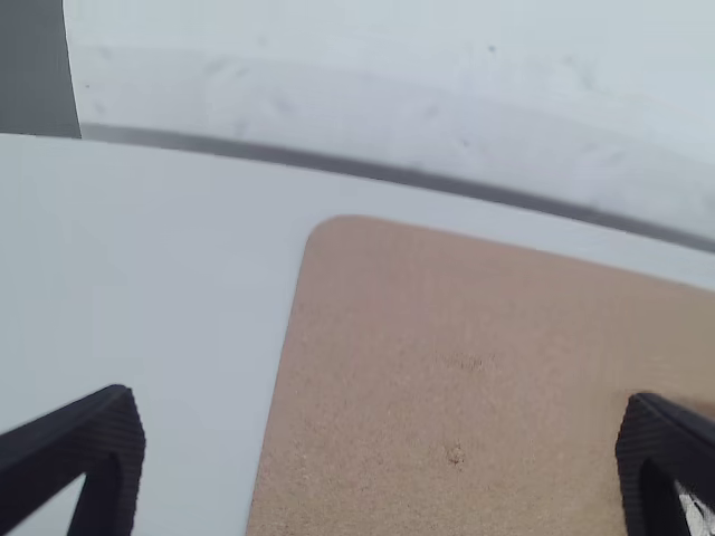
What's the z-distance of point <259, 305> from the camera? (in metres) 0.423 m.
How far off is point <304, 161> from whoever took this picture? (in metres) 0.721 m.
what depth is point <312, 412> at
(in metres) 0.381 m.
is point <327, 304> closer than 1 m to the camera Yes.
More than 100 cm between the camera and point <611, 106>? No.
